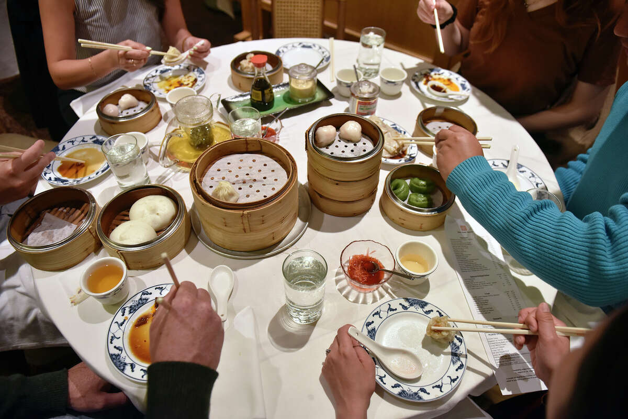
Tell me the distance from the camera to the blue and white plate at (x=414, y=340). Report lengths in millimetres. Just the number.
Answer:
621
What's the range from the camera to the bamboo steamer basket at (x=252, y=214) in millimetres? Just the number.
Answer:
661
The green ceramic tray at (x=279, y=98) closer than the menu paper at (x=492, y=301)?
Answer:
No.
